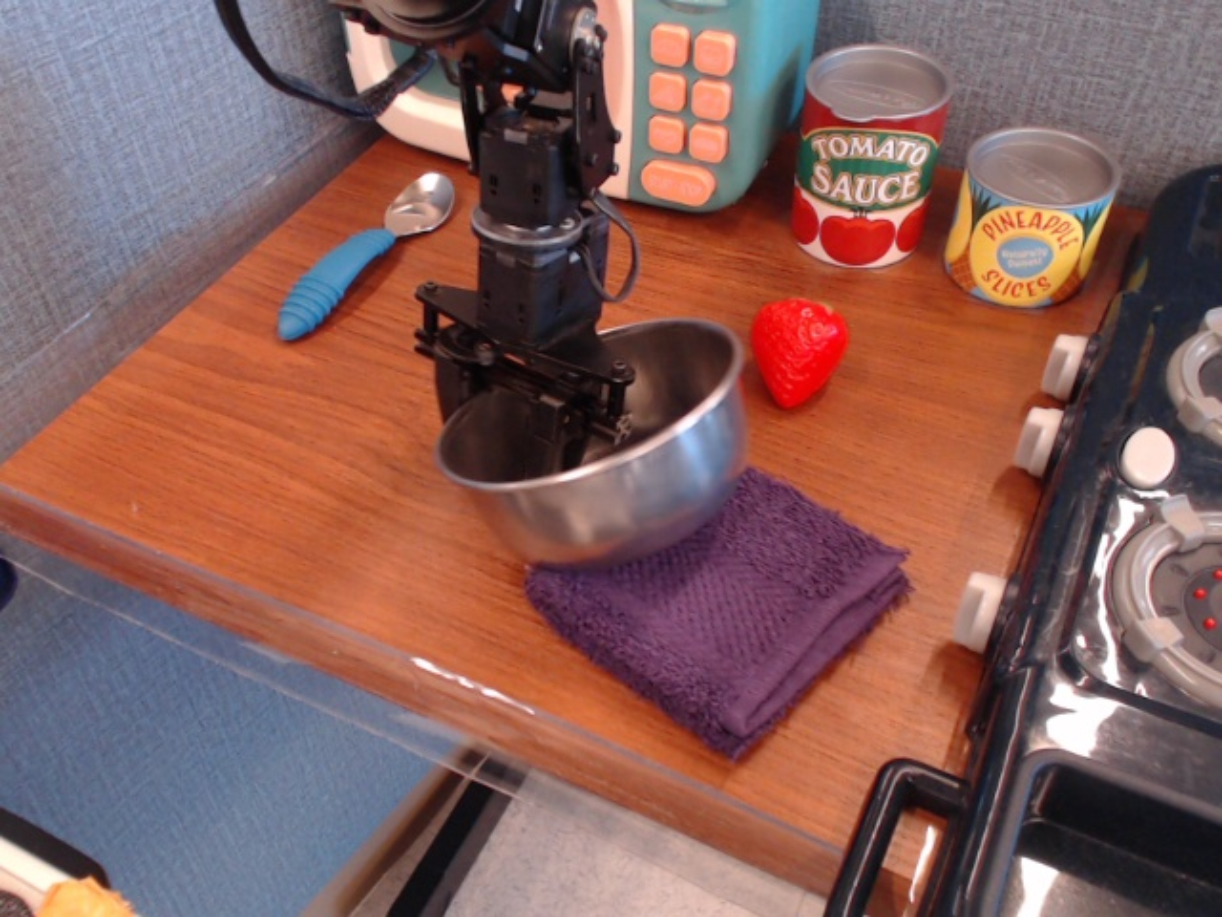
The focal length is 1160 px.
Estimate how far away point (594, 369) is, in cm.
41.7
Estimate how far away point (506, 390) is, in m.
0.450
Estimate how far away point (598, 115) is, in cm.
39.7
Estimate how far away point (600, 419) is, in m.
0.426
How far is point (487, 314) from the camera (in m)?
0.430
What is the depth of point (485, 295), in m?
0.427
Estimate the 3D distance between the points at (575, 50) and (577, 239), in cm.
7.4
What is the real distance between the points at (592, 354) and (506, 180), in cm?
7.0
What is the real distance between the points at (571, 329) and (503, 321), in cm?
2.9
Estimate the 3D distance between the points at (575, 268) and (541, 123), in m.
0.055
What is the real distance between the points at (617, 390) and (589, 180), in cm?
7.4
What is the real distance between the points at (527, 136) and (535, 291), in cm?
5.4
